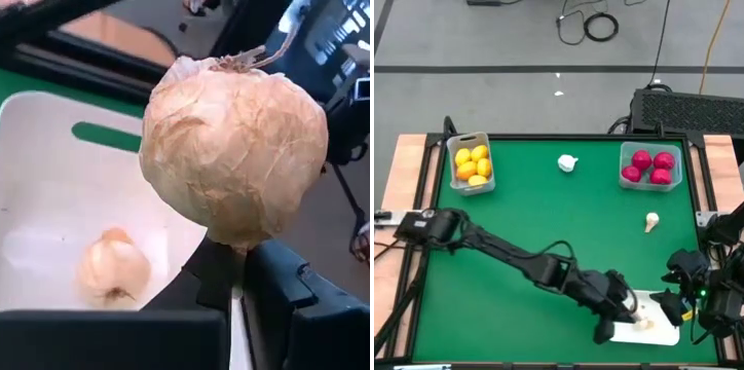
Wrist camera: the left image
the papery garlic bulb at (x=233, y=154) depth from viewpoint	8 cm
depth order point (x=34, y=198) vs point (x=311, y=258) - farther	point (x=311, y=258)
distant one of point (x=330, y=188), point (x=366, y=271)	point (x=330, y=188)
